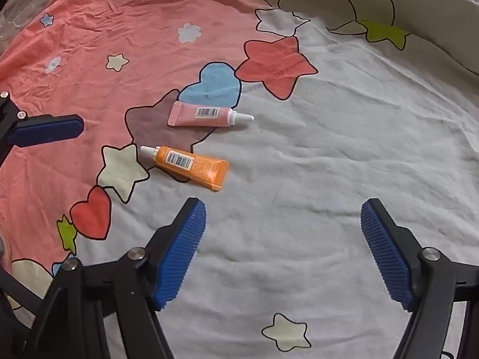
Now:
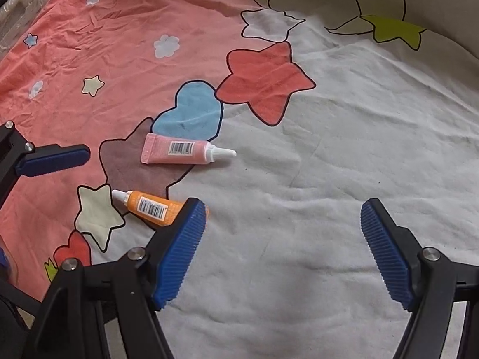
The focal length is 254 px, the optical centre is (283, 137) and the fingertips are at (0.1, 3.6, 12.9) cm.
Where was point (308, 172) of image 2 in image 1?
[312, 136]
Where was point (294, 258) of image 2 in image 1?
[300, 202]
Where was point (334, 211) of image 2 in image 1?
[332, 167]
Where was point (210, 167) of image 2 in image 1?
[231, 129]
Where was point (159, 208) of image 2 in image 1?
[186, 159]
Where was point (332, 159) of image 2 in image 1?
[330, 127]
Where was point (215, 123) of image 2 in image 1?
[235, 96]
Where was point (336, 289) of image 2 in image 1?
[335, 230]
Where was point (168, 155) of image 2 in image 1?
[195, 117]
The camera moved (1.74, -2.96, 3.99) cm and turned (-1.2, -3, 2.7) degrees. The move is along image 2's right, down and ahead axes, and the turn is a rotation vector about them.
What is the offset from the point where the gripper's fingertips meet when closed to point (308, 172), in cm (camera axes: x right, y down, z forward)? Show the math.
Match in image 1: (312, 136)
Lens distortion: small
Corrected for the turn = (312, 136) rotated by (1.2, 3, -2.7) degrees = (325, 129)
Shift in y = 129 - 172 = -43 px
Pixels from centre = 129 - 137 = -8 px
Depth = (focal length × move down - pixels from centre × move ahead) / shift = (254 × (-2.96) - (-8) × 3.99) / (-43) = (-751.84 - (-31.92)) / (-43) = -719.92 / (-43) = 16.7 cm
Right of the camera = (x - centre x) × depth / focal length = (308 - 283) × 16.7 / 254 = 1.6 cm
Down from the camera = (y - centre y) × depth / focal length = (172 - 137) × 16.7 / 254 = 2.3 cm
From the fingertips = (right, down, depth) - fingertips = (1.6, 2.3, 16.7) - (0.1, 3.6, 12.9) = (1.5, -1.3, 3.8) cm
Would the fingertips close on that exact spot? no
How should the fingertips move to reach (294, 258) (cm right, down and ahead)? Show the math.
Match in image 1: (300, 202)
Lens distortion: too large to triangulate
Estimated depth ≈ 13.9 cm
Right of the camera ≈ 0.7 cm
Down from the camera ≈ 7.3 cm
From the fingertips = (right, down, depth) - fingertips = (0.7, 7.3, 13.9) - (0.1, 3.6, 12.9) = (0.6, 3.7, 1.0) cm
Would the fingertips close on that exact spot? no
